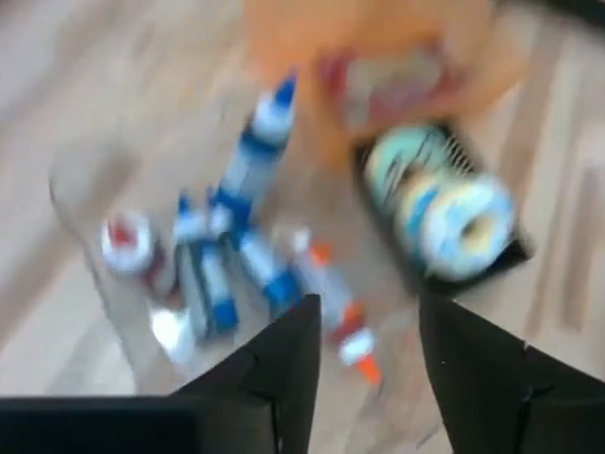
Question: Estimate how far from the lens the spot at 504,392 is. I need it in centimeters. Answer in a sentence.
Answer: Seen from the camera, the spot at 504,392 lies at a depth of 6.0 centimeters.

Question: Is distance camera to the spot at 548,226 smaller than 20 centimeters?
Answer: No

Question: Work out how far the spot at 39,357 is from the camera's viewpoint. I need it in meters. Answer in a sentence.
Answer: The estimated depth of the spot at 39,357 from the camera is 0.323 meters.

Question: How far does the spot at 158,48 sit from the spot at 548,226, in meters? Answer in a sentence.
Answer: The direct distance between the spot at 548,226 and the spot at 158,48 works out to 0.463 meters.

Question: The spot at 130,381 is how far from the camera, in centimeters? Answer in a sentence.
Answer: From where the picture was taken, the spot at 130,381 is about 32.4 centimeters away.

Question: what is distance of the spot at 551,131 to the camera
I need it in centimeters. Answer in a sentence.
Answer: From the lens, the spot at 551,131 is about 47.7 centimeters away.

